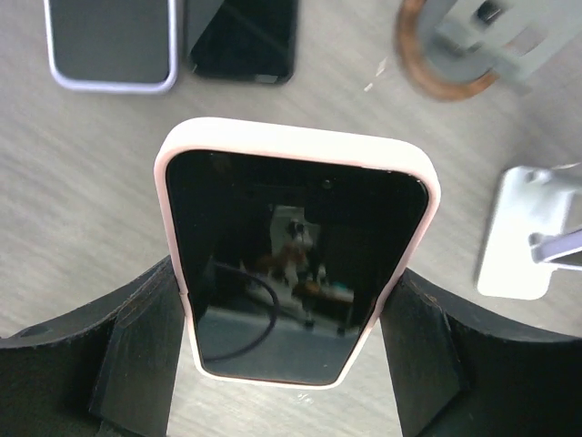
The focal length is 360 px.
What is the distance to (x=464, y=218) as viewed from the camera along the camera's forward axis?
0.965 ft

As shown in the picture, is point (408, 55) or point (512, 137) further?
point (512, 137)

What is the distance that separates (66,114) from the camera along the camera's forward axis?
23.2 centimetres

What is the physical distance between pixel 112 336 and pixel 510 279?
12.64 inches

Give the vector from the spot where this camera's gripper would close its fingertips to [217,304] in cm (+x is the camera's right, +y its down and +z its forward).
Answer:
(-2.3, 1.2, -2.1)

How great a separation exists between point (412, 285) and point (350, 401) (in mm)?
242

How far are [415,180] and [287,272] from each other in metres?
0.050

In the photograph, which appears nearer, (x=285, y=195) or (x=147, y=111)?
(x=285, y=195)

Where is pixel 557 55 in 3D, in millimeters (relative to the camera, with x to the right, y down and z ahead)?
(214, -133, 284)

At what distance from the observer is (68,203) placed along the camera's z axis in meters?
0.242

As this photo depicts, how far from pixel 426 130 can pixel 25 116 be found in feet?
0.923

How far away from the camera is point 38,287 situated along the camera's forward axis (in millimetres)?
248

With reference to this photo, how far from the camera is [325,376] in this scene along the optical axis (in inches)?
6.50

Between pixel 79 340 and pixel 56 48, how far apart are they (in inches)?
8.79

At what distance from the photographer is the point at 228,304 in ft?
0.422

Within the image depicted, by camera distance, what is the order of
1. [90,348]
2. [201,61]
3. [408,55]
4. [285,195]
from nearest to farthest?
1. [90,348]
2. [285,195]
3. [201,61]
4. [408,55]

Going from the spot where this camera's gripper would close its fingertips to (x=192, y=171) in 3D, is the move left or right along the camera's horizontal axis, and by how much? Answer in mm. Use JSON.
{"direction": "left", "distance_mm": 21}

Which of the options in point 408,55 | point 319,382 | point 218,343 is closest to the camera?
point 218,343

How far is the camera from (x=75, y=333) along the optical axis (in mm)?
68

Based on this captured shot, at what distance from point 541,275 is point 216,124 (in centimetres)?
33.1

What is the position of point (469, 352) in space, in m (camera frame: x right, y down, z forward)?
(0.036, 0.026, 0.071)

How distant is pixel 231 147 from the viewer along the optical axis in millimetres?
84

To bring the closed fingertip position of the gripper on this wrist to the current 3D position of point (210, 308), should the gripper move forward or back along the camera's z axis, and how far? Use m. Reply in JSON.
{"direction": "back", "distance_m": 0.019}

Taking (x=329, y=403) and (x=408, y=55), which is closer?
(x=408, y=55)

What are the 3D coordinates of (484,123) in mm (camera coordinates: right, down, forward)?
(154, -78, 283)

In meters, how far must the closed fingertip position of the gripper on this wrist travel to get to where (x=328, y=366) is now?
0.051

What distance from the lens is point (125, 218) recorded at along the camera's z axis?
0.818 ft
